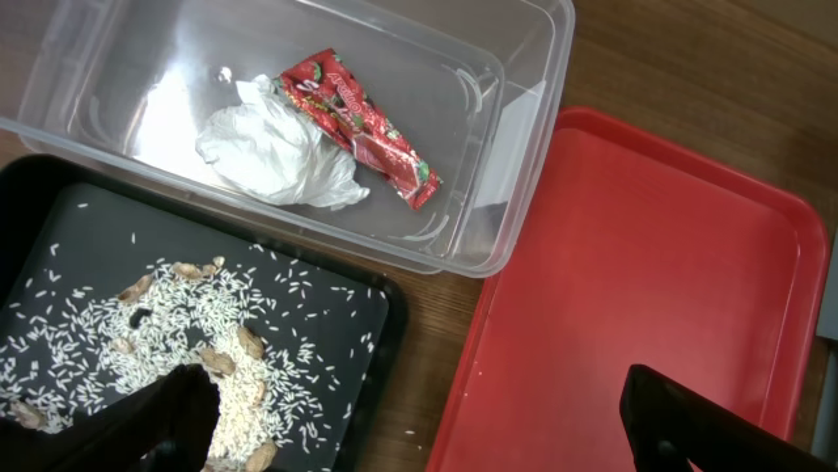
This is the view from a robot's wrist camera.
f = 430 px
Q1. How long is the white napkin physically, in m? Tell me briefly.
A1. Estimated 0.100 m.

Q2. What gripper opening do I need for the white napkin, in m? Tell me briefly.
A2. About 0.066 m, judging by the image.

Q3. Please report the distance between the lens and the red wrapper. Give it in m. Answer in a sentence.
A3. The depth is 0.318 m.

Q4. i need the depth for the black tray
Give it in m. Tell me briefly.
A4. 0.317 m from the camera.

